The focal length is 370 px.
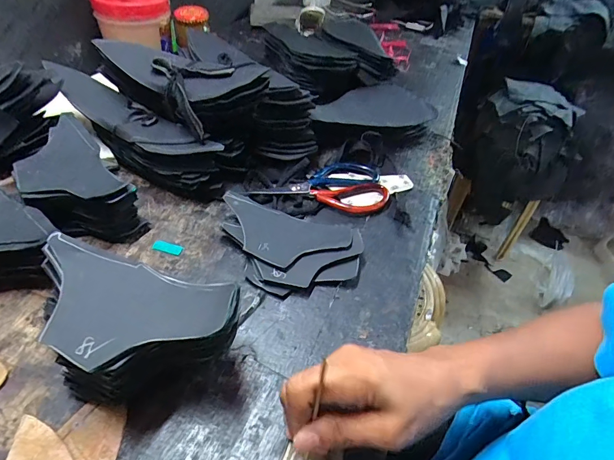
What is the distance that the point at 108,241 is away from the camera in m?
0.409

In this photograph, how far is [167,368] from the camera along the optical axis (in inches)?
12.19

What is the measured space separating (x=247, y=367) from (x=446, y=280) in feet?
4.239

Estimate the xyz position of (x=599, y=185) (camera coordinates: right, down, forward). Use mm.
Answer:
(1245, -189, 1589)

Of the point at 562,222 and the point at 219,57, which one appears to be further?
the point at 562,222

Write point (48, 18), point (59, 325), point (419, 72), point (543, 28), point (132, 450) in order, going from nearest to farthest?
point (59, 325), point (132, 450), point (48, 18), point (419, 72), point (543, 28)

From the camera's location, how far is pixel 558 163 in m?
1.226

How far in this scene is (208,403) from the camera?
295mm

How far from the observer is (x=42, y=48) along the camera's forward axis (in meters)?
0.603

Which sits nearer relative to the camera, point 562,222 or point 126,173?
point 126,173

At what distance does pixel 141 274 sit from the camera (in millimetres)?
283

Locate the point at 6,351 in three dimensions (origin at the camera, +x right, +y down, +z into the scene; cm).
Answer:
(-25.1, 10.2, 31.2)

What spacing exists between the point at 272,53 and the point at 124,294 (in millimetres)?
620

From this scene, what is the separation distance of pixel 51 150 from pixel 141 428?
31.2cm

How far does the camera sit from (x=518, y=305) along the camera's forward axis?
1.355 metres

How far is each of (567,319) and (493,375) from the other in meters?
0.115

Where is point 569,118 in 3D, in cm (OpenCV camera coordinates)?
(79.0, -33.5, 112.6)

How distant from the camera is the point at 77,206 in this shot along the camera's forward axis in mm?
383

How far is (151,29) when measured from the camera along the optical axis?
2.056ft

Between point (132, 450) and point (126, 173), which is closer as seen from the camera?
point (132, 450)

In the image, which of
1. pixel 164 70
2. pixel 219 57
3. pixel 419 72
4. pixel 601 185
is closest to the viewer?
pixel 164 70

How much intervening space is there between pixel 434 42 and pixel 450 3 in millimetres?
223

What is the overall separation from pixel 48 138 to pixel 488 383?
1.641ft
